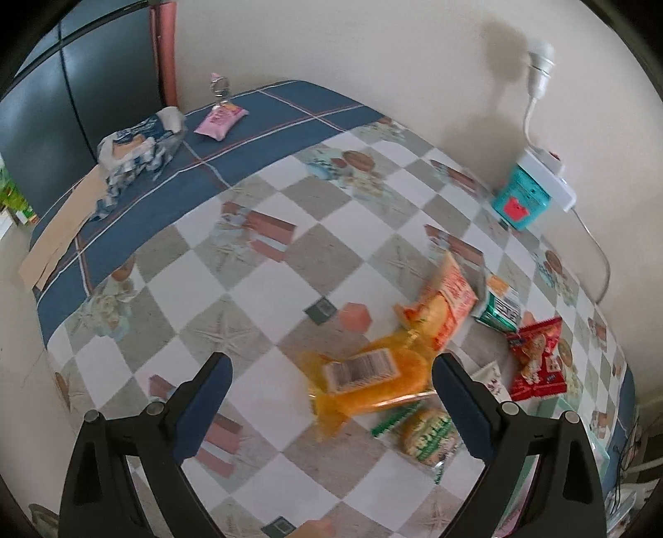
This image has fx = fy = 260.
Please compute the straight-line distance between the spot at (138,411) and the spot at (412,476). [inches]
9.8 inches
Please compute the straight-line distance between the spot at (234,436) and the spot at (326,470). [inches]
3.1 inches
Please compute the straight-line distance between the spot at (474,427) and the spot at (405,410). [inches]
5.1 inches
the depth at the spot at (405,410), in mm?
185 millimeters
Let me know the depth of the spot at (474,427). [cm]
6.7 centimeters
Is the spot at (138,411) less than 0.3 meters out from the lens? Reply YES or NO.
YES
